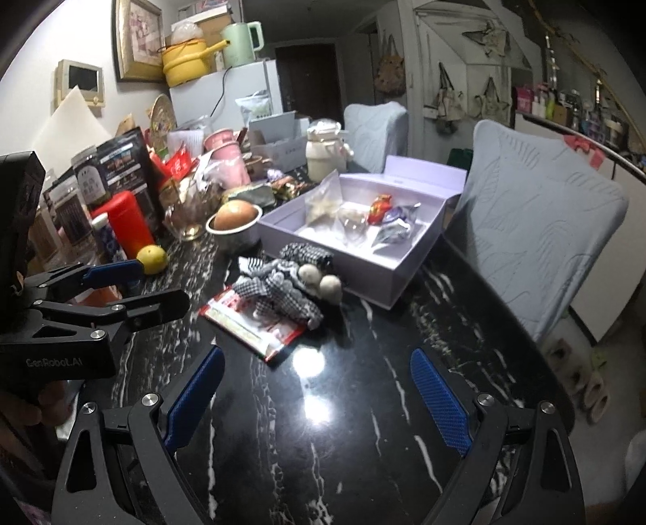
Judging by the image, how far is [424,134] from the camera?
170.6cm

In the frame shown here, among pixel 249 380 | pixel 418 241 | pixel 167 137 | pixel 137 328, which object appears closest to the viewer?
pixel 137 328

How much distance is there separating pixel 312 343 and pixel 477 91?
101.82 inches

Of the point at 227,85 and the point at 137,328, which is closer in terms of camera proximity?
the point at 137,328

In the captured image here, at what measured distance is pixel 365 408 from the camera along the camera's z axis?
196 mm

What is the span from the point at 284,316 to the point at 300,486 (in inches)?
7.10

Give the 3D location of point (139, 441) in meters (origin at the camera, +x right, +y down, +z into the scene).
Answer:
(-0.053, 0.049, 0.046)

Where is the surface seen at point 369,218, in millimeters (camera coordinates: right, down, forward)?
(88, -99, 415)

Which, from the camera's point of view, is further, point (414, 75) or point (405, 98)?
point (405, 98)

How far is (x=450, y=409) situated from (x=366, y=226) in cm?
36.1

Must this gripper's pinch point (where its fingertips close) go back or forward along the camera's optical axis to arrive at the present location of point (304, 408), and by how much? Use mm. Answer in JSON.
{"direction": "forward", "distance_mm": 73}

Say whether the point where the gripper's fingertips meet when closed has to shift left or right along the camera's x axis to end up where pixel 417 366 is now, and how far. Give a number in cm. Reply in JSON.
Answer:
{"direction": "right", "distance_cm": 4.6}

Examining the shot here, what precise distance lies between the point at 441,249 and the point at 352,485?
341 millimetres

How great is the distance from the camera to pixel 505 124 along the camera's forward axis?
1.555 meters

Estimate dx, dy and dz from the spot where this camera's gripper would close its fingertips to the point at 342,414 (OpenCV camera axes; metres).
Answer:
(0.020, 0.086, 0.065)

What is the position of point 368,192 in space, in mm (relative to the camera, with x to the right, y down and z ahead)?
(96, -162, 457)

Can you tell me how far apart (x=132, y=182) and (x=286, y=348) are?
477 mm

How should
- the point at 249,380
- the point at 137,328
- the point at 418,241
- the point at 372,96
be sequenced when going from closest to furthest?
the point at 137,328
the point at 249,380
the point at 418,241
the point at 372,96

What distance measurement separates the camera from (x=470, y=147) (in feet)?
5.854

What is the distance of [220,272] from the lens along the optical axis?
37.2 centimetres

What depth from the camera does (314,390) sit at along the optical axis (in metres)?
0.215

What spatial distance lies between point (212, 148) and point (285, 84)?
11.522ft

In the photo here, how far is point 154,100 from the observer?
0.737m

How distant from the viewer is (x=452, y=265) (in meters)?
0.326

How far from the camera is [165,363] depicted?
0.810ft

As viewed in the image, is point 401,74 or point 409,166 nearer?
point 409,166

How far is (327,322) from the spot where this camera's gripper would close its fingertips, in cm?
14.9
